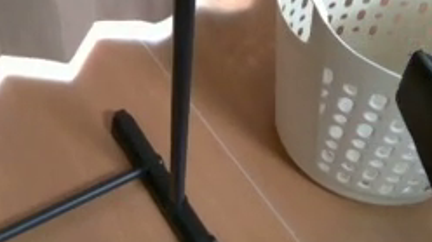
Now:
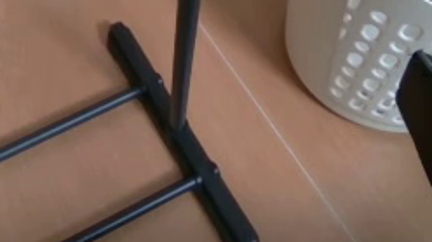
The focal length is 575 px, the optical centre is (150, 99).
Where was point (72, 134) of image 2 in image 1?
[78, 212]
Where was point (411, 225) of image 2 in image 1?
out of view
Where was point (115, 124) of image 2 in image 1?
[119, 202]
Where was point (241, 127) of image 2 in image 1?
[237, 203]
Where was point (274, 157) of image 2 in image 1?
[269, 230]
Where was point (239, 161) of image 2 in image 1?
[236, 234]
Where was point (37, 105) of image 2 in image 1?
[46, 185]
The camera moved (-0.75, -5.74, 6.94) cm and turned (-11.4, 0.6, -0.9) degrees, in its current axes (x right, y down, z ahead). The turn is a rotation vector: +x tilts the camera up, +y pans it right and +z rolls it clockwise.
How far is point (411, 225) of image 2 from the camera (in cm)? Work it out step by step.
Match in image 1: out of view, so can't triangulate
Depth by eye ≈ 79.4 cm
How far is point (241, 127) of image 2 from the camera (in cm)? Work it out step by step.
Match in image 1: (237, 203)
Lens distortion: small
Corrected for the turn = (237, 203) rotated by (11.4, -0.6, 0.9) degrees = (229, 89)
Shift in y = 89 - 127 = -38 px
Pixels from centre = 89 - 99 = -10 px
Depth = (focal length · move down - pixels from centre · move ahead) / shift = (575 · (-5.74) - (-10) · 6.94) / (-38) = (-3300.5 - (-69.4)) / (-38) = -3231.1 / (-38) = 85.0 cm
